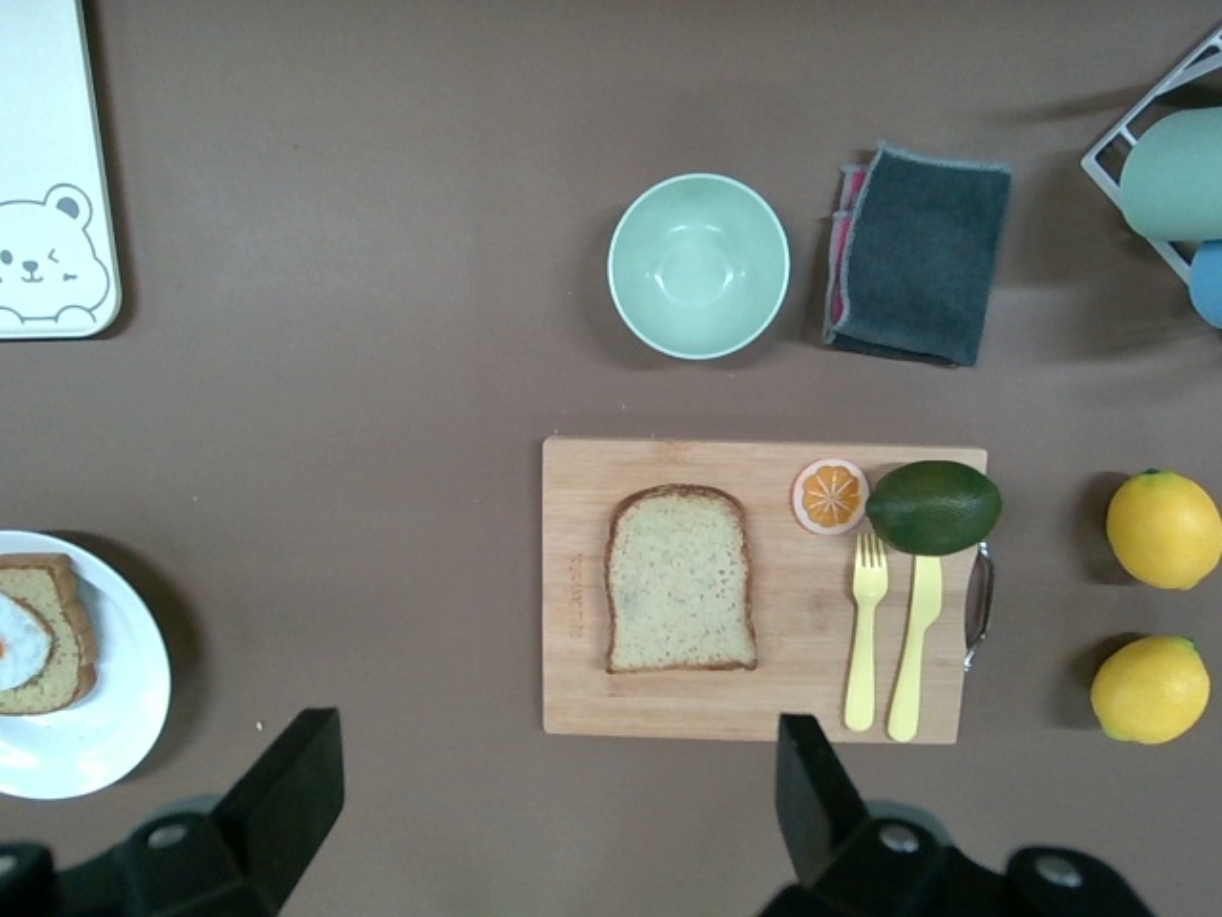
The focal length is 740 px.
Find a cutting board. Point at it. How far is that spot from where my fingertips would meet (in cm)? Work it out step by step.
Where the fingertips would meet: at (566, 730), depth ~ 16.4 cm
Cutting board: at (804, 572), depth ~ 56.2 cm
Forward = object depth - fingertip depth = 56.2 - 16.4 = 39.8 cm
Right of the fingertips ~ 15.5 cm
Down from the fingertips ~ 2.4 cm
Distance = sqrt(forward**2 + right**2 + down**2) = sqrt(39.8**2 + 15.5**2 + 2.4**2) = 42.8 cm
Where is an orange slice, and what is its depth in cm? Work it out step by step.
Position in the image: (829, 488)
Opposite edges: (830, 459), (830, 533)
Size in pixels = 533 - 459 = 74 px
Real size ~ 5.6 cm
Distance = focal length * real size / size in pixels = 740 * 5.6 / 74 = 56.0 cm
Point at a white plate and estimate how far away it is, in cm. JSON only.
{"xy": [65, 753], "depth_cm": 61.2}
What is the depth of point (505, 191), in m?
0.538
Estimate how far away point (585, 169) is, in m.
0.533
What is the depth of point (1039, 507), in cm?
56.1
